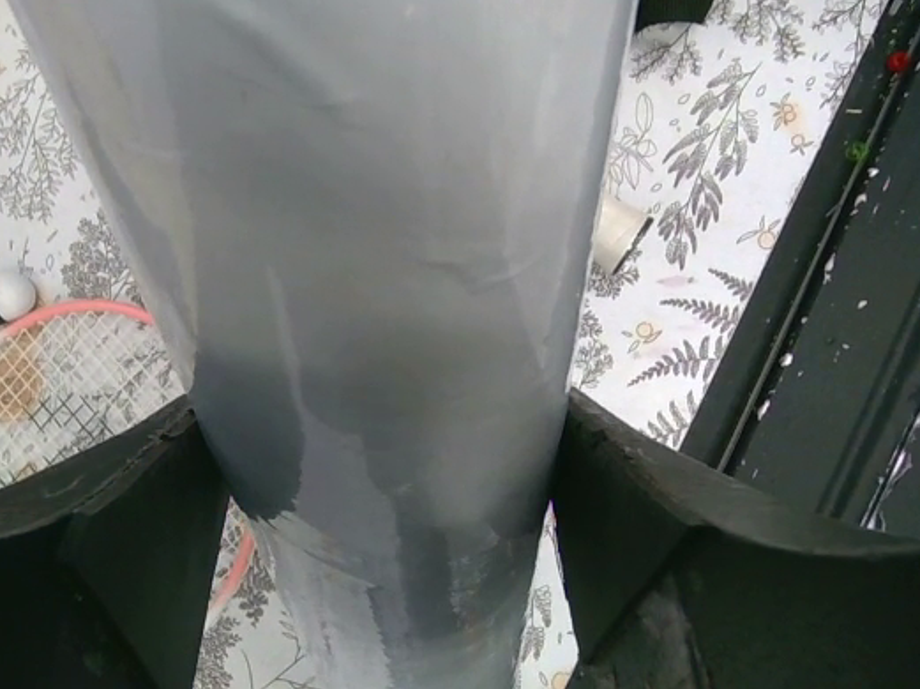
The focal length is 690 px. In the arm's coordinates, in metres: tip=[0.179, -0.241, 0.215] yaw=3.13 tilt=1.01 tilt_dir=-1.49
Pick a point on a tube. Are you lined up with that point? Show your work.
Tube: pixel (334, 87)
Spot straight below the gripper: (389, 396)
Gap right in the picture ≈ 0.011 m (as if seen from straight overhead; perspective puts the point's pixel left of the landing spot)
Gap up in the picture ≈ 0.024 m
Picture right, in the arm's axes = (cos(yaw), sin(yaw)) = (cos(3.13), sin(3.13)) = (-1.000, 0.012)
Picture up, in the arm's axes = (-sin(yaw), cos(yaw)) = (-0.012, -1.000)
Move = gap right * picture right + gap up * picture up = 0.011 * (-1.000, 0.012) + 0.024 * (-0.012, -1.000) = (-0.011, -0.024) m
Goal = tip + move = (0.179, -0.241) + (-0.011, -0.024) = (0.168, -0.265) m
Length of the move = sqrt((-0.011)^2 + (-0.024)^2) = 0.026 m
Lined up (within 0.02 m)? 0.026 >= 0.02, so no
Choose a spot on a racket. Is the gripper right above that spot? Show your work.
Racket: pixel (75, 371)
Spot straight below the gripper: (389, 396)
Gap right in the picture ≈ -0.212 m
Gap up in the picture ≈ 0.013 m
Picture right, in the arm's axes = (cos(yaw), sin(yaw)) = (cos(3.13), sin(3.13)) = (-1.000, 0.012)
Picture up, in the arm's axes = (-sin(yaw), cos(yaw)) = (-0.012, -1.000)
Move = gap right * picture right + gap up * picture up = -0.212 * (-1.000, 0.012) + 0.013 * (-0.012, -1.000) = (0.212, -0.016) m
Goal = tip + move = (0.179, -0.241) + (0.212, -0.016) = (0.391, -0.257) m
Length of the move = sqrt(0.212^2 + (-0.016)^2) = 0.213 m
Lined up (within 0.02 m)? 0.213 >= 0.02, so no
